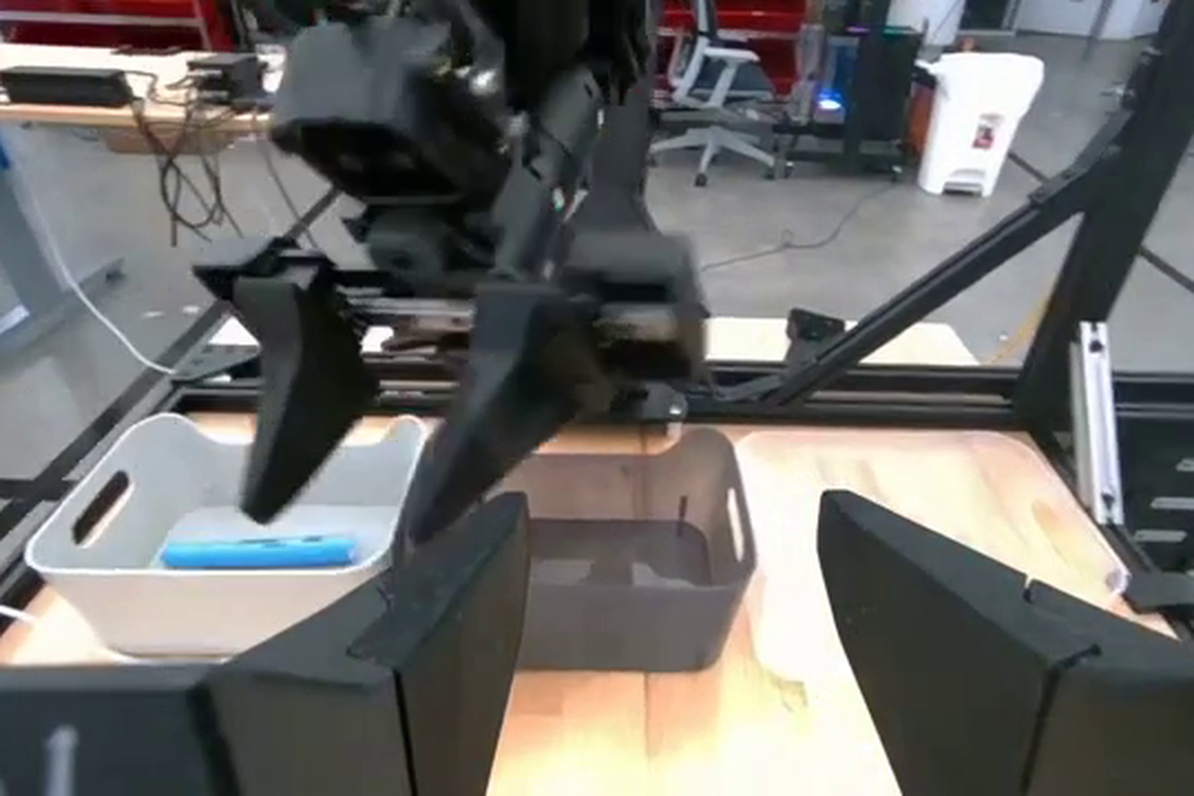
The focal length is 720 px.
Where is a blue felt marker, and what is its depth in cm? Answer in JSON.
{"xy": [284, 551], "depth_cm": 45.4}
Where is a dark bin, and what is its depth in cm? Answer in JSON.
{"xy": [642, 533], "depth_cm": 50.6}
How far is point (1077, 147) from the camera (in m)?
3.744
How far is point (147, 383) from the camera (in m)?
2.109
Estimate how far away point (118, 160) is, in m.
3.620
